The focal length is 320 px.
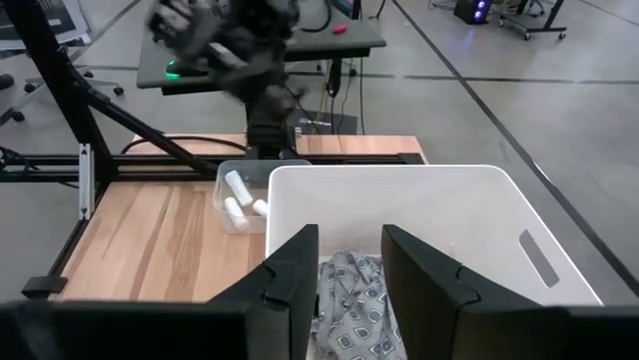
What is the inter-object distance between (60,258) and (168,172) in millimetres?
262

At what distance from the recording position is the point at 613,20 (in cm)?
483.3

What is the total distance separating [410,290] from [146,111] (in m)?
2.675

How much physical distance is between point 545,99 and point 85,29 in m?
3.744

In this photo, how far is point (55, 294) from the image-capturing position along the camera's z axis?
1.759 feet

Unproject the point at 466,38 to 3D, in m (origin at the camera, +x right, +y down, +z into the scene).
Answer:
(1.815, -1.757, 3.967)

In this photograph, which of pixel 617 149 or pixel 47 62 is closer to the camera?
pixel 47 62

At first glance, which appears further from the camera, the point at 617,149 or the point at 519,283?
the point at 617,149

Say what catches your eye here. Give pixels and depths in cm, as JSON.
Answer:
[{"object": "grey patterned cloth", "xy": [350, 290], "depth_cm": 48.1}]

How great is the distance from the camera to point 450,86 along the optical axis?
300.9 cm

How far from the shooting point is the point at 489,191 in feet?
1.722

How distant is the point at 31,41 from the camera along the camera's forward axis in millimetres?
508

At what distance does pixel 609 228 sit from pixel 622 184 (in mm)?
530

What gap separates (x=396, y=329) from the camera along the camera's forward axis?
0.421 metres

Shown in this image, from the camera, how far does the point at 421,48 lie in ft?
11.903

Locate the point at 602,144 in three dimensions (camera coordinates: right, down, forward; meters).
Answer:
(2.200, -0.285, 2.495)

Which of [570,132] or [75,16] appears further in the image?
[570,132]

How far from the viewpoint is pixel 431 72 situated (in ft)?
10.472
